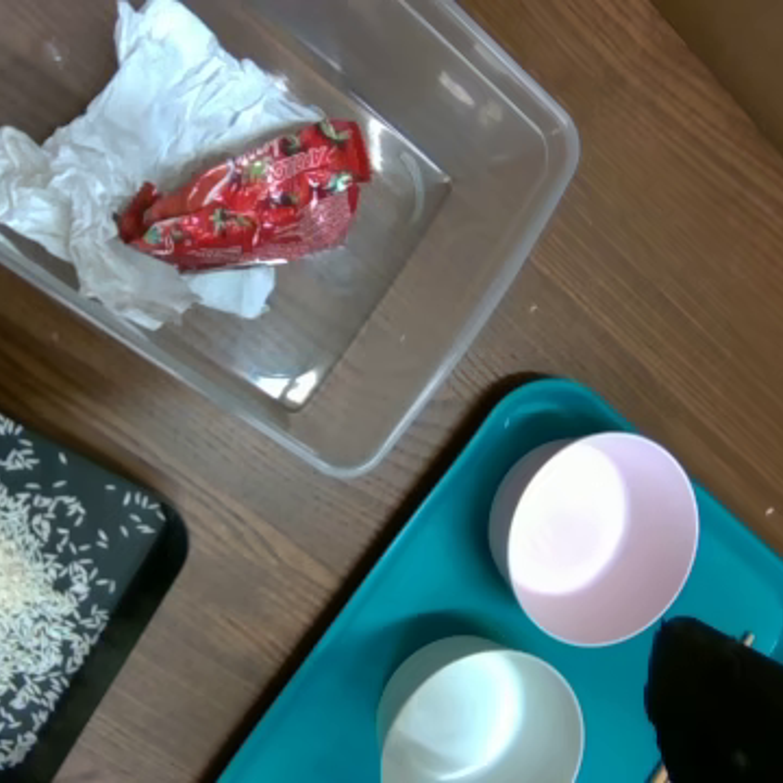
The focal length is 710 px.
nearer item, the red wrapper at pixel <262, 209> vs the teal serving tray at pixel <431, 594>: red wrapper
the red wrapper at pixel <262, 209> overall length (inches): 4.5
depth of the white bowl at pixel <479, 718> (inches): 16.1
